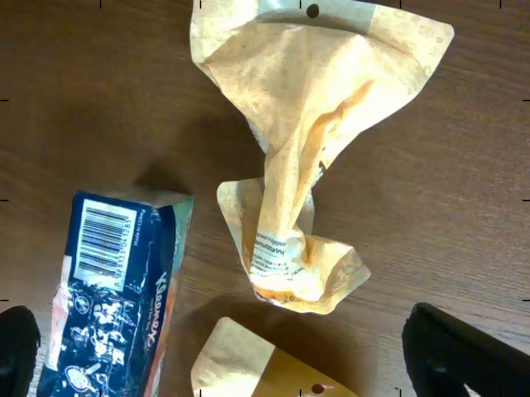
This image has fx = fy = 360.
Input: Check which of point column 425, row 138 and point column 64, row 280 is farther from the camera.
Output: point column 425, row 138
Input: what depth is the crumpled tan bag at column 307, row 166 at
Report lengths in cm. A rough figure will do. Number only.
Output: 20
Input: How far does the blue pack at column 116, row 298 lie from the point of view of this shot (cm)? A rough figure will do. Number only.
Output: 19
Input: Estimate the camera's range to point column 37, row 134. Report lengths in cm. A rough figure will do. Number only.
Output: 26
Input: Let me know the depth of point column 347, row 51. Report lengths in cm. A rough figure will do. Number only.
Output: 20
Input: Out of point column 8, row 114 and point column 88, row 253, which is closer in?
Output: point column 88, row 253
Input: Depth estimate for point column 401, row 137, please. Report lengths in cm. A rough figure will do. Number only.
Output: 25
